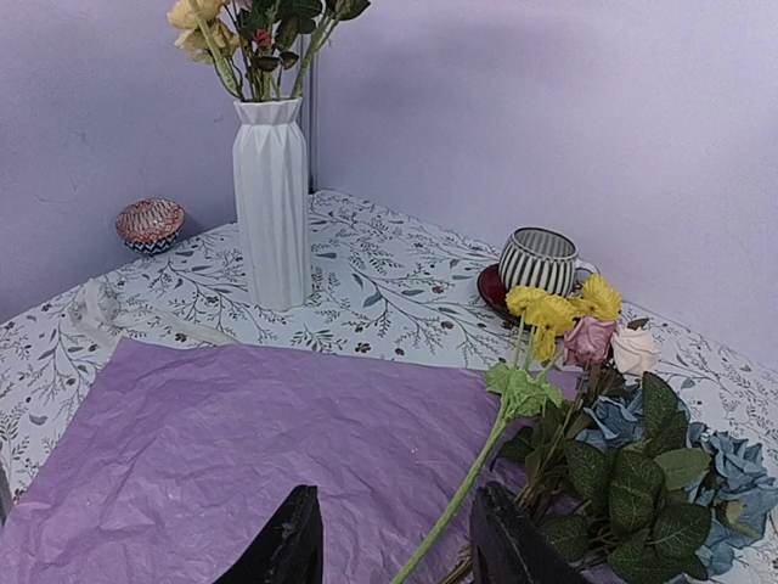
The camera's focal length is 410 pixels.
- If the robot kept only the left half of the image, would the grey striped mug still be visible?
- no
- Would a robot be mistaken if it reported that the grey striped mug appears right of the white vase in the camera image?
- no
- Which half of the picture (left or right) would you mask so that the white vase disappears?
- left
